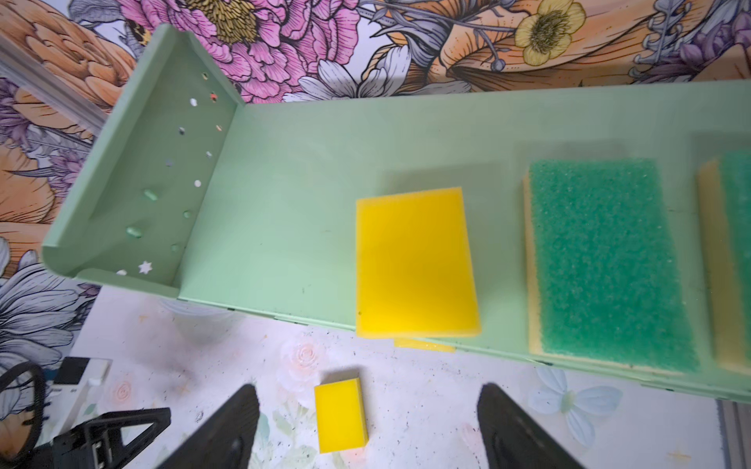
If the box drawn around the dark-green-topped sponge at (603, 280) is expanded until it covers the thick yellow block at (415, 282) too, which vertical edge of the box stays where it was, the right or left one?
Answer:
right
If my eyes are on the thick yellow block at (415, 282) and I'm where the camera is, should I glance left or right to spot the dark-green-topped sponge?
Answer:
right
